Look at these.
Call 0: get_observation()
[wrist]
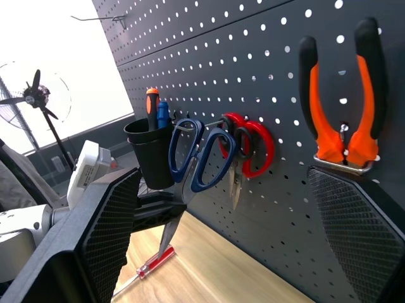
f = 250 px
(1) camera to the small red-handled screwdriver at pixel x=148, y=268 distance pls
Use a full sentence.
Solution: The camera is separated from the small red-handled screwdriver at pixel x=148, y=268 by 49.3 centimeters.
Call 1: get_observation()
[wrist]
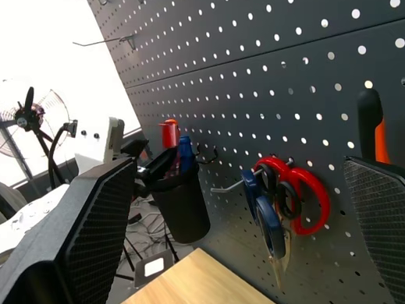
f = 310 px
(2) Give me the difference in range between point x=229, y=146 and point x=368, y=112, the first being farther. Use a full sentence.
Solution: From the camera, point x=229, y=146 is more distant than point x=368, y=112 by 22.7 centimeters.
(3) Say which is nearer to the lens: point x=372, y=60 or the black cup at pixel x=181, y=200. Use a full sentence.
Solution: In the depth comparison of point x=372, y=60 and the black cup at pixel x=181, y=200, the closer one is point x=372, y=60.
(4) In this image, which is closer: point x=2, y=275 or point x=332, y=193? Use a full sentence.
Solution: Of point x=2, y=275 and point x=332, y=193, the camera is closer to point x=2, y=275.
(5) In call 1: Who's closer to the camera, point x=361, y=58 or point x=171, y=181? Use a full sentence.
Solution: Between point x=361, y=58 and point x=171, y=181, the lens is nearest to point x=361, y=58.
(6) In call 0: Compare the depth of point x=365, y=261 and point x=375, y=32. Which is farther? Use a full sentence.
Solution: Of point x=365, y=261 and point x=375, y=32, the one sitting further away is point x=375, y=32.
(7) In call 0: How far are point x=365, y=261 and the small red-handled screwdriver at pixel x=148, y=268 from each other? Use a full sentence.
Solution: Measured in 3D, the distance from point x=365, y=261 to the small red-handled screwdriver at pixel x=148, y=268 is 49.1 centimeters.
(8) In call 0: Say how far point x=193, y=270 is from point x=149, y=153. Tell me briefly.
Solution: The distance of point x=193, y=270 from point x=149, y=153 is about 24.0 centimeters.
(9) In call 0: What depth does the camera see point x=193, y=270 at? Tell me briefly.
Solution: The camera is separated from point x=193, y=270 by 46.8 centimeters.
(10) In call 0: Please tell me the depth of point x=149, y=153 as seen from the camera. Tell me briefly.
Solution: Point x=149, y=153 has a depth from the camera of 40.9 centimeters.
